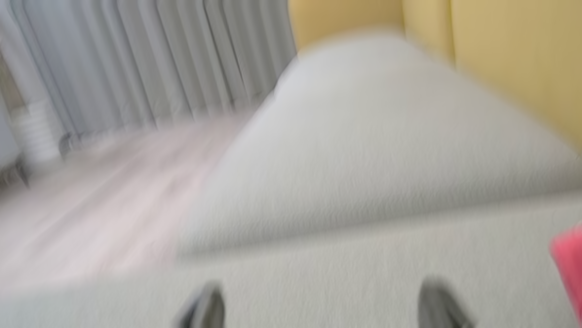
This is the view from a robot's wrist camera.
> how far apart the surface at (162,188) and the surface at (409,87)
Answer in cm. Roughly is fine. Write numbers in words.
One hundred thirty-eight centimetres.
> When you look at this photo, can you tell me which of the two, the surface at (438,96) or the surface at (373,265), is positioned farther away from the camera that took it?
The surface at (438,96).
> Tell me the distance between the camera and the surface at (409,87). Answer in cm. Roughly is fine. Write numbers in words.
One hundred centimetres.
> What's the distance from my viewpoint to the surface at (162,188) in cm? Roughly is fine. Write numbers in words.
Two hundred ten centimetres.
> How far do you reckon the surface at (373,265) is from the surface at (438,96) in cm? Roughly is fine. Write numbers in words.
Sixty-one centimetres.
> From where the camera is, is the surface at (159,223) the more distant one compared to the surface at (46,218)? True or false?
False.
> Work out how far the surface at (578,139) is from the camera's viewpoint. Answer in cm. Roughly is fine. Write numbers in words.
Sixty-five centimetres.
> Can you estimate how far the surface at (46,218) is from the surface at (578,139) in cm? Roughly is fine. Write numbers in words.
Two hundred eight centimetres.
